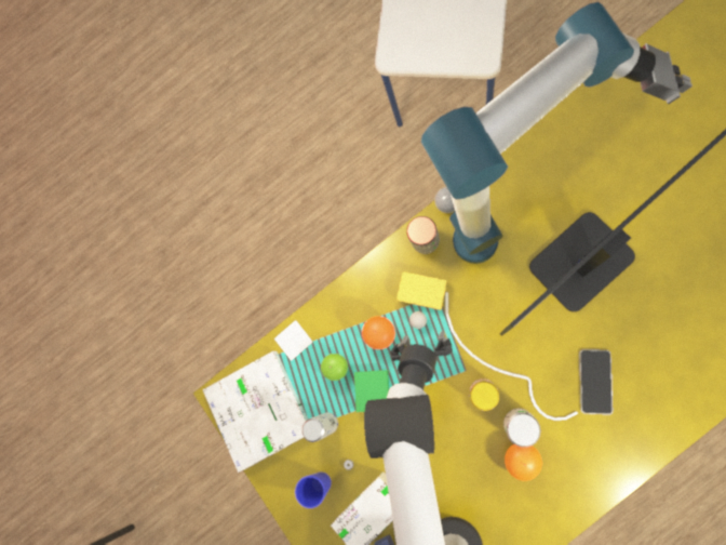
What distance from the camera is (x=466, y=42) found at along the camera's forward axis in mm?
1778

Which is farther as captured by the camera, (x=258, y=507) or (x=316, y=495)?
(x=258, y=507)

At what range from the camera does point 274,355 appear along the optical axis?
1366 mm

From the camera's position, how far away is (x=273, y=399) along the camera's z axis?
134.6 cm

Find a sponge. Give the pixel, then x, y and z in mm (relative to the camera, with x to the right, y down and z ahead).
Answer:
(421, 290), at (150, 44, 1306)

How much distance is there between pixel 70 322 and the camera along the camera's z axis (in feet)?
7.998

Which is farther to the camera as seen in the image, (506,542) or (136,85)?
(136,85)

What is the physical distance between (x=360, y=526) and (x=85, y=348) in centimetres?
171.0

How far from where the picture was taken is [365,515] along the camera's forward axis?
1.218m

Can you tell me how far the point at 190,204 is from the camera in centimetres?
241.3

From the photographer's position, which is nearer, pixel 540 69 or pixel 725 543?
pixel 540 69

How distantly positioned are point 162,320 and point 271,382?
46.53 inches

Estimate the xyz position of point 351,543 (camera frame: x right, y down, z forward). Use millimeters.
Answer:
(-24, 626, 1214)

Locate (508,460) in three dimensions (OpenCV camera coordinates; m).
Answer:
(0.335, 0.430, 1.174)

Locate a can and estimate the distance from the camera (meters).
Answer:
[522, 427], 1.133 meters

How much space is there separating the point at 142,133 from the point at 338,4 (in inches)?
42.99

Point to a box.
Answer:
[370,387]

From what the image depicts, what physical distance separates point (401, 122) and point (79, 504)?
2103mm

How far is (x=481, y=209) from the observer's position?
0.918 metres

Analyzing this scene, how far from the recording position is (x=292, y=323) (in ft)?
4.569
